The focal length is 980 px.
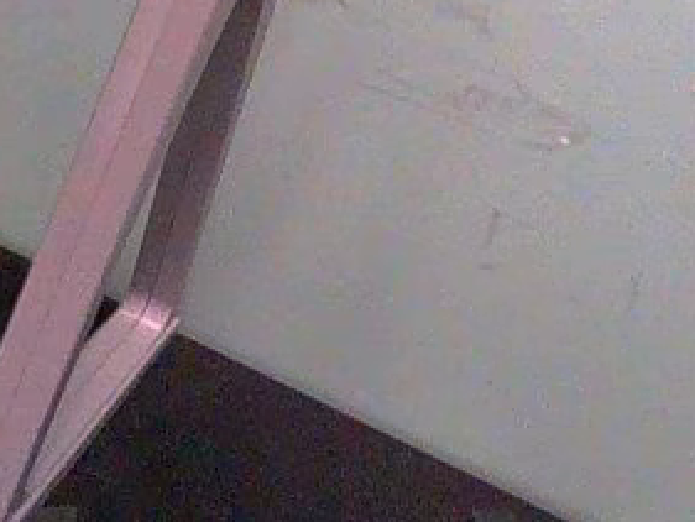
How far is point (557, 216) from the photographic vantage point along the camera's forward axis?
40.6cm

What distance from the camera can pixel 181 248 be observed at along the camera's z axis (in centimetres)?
39.6

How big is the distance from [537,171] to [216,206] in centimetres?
13.7

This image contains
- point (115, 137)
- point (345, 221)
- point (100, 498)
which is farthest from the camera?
point (345, 221)

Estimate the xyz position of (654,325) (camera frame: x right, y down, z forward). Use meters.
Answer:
(0.124, 0.026, 0.416)

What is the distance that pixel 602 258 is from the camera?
0.409 m

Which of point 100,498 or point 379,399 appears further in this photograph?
point 379,399

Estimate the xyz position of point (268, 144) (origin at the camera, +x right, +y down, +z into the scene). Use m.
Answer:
(-0.034, -0.050, 0.414)

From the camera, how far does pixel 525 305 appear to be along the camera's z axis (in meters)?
0.422

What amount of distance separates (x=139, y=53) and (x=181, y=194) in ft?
0.410

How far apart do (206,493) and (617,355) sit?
181 mm

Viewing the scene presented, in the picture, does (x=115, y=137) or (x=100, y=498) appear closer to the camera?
(x=115, y=137)

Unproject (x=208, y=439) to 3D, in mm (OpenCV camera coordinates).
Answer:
(-56, 72, 390)

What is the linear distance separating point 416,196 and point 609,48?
94 millimetres

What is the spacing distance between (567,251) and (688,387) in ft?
0.253

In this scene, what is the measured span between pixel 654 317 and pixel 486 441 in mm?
91

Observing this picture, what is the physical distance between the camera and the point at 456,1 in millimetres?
381

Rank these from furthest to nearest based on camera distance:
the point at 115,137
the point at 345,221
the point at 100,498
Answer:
the point at 345,221 > the point at 100,498 > the point at 115,137

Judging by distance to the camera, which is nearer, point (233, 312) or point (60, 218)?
point (60, 218)

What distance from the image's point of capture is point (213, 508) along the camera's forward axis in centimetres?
35.8

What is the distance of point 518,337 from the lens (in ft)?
1.403

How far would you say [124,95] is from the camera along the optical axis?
26.1 cm

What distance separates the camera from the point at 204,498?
0.360 meters
